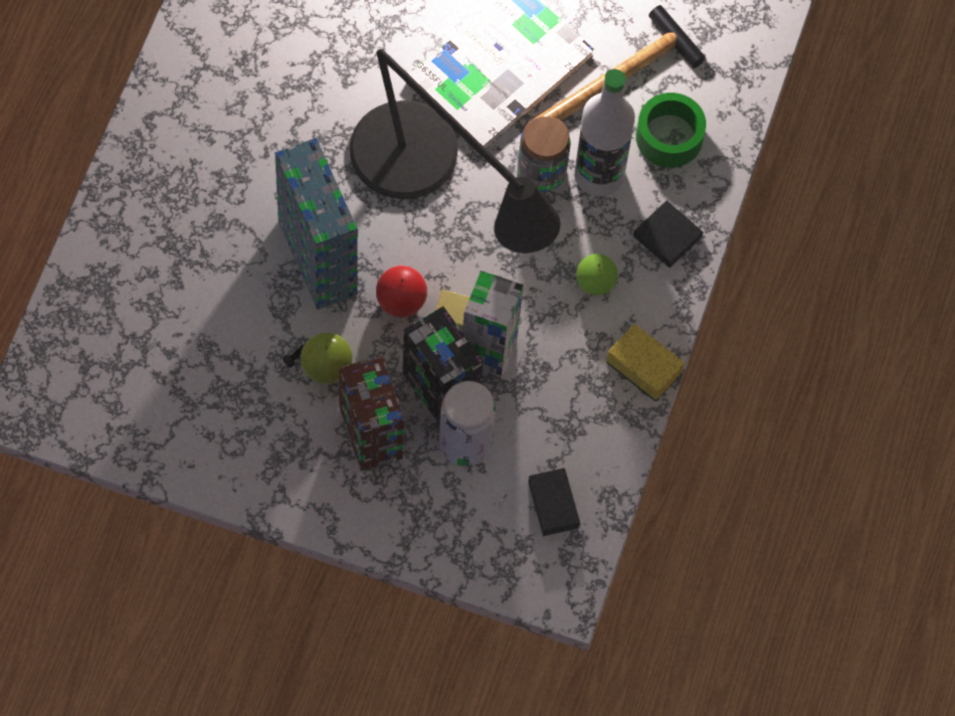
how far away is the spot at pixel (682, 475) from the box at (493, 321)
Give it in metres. 1.05
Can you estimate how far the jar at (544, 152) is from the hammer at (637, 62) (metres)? 0.26
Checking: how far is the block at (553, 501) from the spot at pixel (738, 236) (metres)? 1.21
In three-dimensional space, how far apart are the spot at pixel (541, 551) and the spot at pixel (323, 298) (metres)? 0.49
